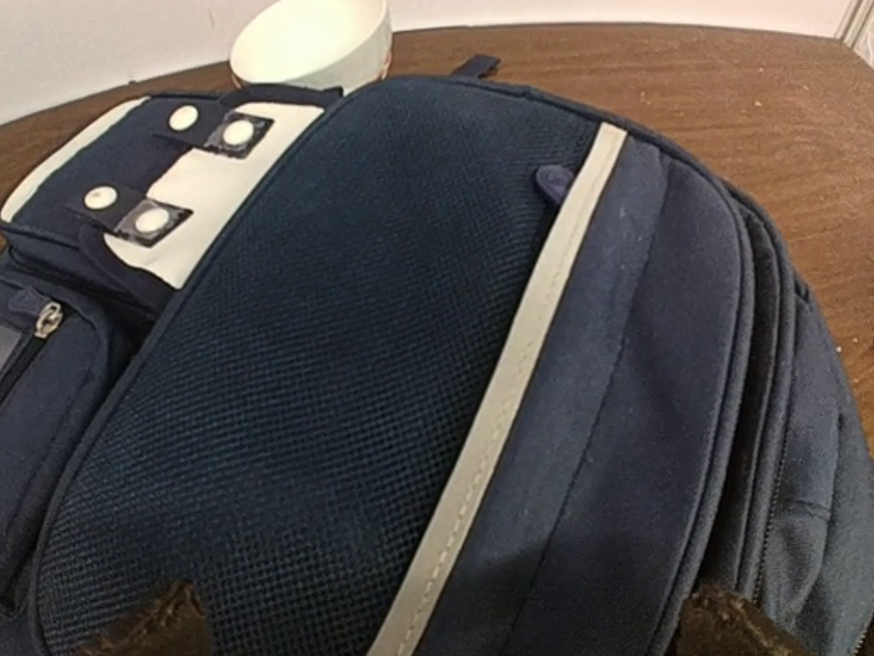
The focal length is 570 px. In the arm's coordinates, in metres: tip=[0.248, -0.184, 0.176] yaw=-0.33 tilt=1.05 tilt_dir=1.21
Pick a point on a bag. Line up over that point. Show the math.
Bag: pixel (487, 384)
Going straight down, the gripper lands at: (439, 630)
Error right in the picture ~ 0.011 m
Error up in the picture ~ 0.059 m
Picture right, in the arm's axes = (cos(yaw), sin(yaw)) = (cos(-0.33), sin(-0.33)) = (0.946, -0.324)
Picture up, in the arm's axes = (-sin(yaw), cos(yaw)) = (0.324, 0.946)
Move = error right * picture right + error up * picture up = 0.011 * (0.946, -0.324) + 0.059 * (0.324, 0.946) = (0.030, 0.052) m
Target = tip + move = (0.248, -0.184) + (0.030, 0.052) = (0.278, -0.132) m
Length of the move = sqrt(0.030**2 + 0.052**2) = 0.060 m
Lined up already (within 0.02 m)? 0.060 >= 0.02, so no
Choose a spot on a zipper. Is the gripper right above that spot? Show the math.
Zipper: pixel (48, 316)
Going straight down, the gripper lands at: (439, 630)
Error right in the picture ~ -0.144 m
Error up in the picture ~ 0.092 m
Picture right, in the arm's axes = (cos(yaw), sin(yaw)) = (cos(-0.33), sin(-0.33)) = (0.946, -0.324)
Picture up, in the arm's axes = (-sin(yaw), cos(yaw)) = (0.324, 0.946)
Move = error right * picture right + error up * picture up = -0.144 * (0.946, -0.324) + 0.092 * (0.324, 0.946) = (-0.106, 0.134) m
Target = tip + move = (0.248, -0.184) + (-0.106, 0.134) = (0.142, -0.050) m
Length of the move = sqrt((-0.106)**2 + 0.134**2) = 0.171 m
Lined up (within 0.02 m)? 0.171 >= 0.02, so no
